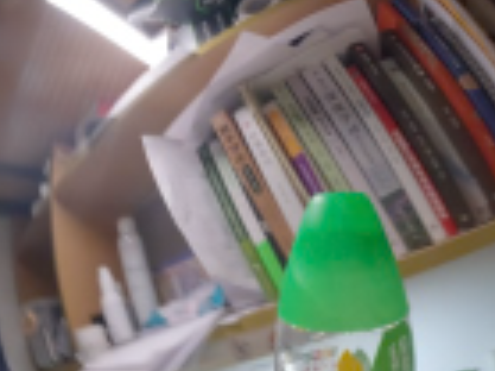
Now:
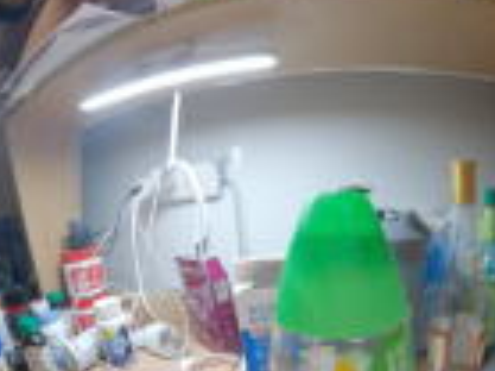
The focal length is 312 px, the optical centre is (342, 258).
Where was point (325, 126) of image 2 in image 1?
[411, 292]
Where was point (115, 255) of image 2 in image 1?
out of view
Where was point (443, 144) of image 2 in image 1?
out of view
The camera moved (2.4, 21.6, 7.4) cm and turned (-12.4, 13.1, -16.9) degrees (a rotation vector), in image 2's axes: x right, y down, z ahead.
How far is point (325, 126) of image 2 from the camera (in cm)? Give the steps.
Match in image 1: (411, 292)
Lens distortion: too large to triangulate
Estimated depth ≈ 59.4 cm
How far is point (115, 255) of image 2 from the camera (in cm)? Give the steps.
Match in image 1: out of view, so can't triangulate
Estimated depth ≈ 60.7 cm
